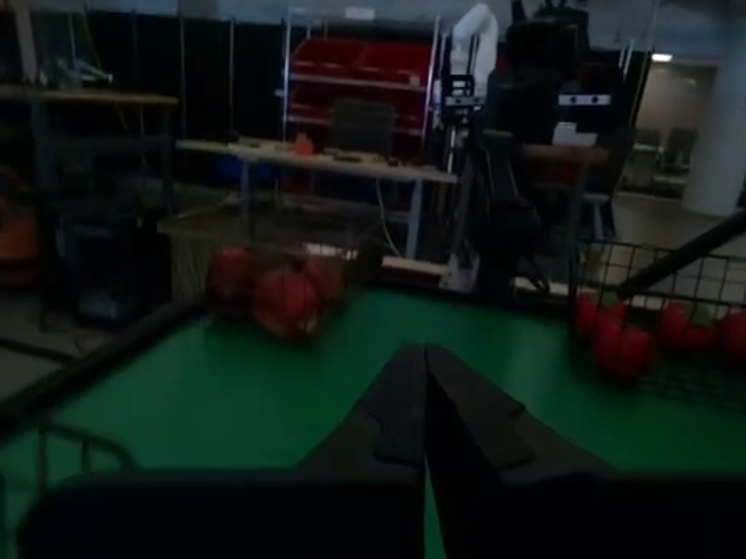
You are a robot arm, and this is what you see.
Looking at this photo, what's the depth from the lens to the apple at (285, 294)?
56 cm
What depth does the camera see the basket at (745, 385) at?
57 cm
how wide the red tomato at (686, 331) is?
7 cm
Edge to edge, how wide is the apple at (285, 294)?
8 cm
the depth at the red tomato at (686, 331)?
62 cm
